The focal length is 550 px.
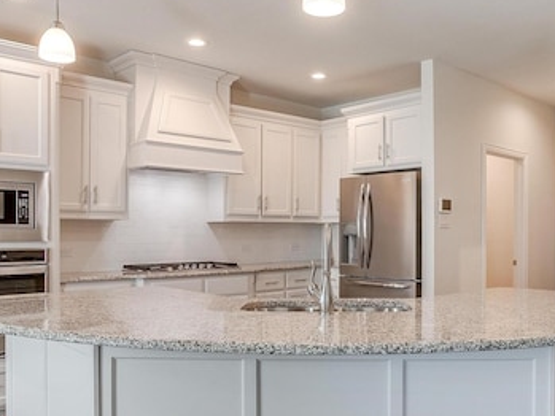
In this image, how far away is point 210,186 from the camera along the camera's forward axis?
5283mm

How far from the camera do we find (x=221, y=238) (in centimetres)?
542

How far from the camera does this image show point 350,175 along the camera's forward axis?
17.6ft

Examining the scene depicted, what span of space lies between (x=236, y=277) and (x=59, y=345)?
2.68m

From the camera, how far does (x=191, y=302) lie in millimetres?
2396

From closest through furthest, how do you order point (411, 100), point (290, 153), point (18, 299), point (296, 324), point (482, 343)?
1. point (482, 343)
2. point (296, 324)
3. point (18, 299)
4. point (411, 100)
5. point (290, 153)

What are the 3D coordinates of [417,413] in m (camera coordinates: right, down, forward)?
(0.46, 0.68, 1.74)

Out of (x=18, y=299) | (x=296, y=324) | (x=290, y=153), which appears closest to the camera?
(x=296, y=324)

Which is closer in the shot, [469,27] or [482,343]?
[482,343]

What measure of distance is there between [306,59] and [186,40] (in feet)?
3.14

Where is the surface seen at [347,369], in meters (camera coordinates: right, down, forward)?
(0.23, 0.53, 1.76)

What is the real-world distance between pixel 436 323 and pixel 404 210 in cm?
277

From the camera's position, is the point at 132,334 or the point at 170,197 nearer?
the point at 132,334

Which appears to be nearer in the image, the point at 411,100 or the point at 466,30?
the point at 466,30

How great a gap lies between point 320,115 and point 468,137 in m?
2.06

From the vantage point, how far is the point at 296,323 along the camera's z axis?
1.79m

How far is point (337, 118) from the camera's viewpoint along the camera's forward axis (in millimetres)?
5887

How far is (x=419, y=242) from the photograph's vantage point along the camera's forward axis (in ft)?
14.5

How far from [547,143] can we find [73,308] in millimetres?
5286

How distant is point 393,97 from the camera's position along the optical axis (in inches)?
188

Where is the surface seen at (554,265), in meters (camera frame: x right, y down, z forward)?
(3.09, 0.65, 5.86)

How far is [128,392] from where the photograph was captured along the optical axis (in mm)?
1854

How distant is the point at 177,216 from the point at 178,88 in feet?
3.80
